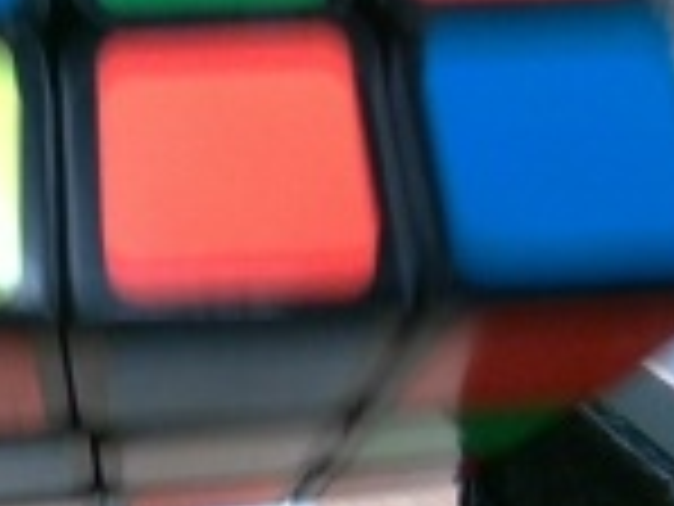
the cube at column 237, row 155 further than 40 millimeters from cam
Yes
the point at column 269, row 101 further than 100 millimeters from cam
No
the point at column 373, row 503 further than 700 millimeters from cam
No
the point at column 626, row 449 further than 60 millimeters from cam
Yes
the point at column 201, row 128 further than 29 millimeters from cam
Yes
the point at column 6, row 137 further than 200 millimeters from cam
No
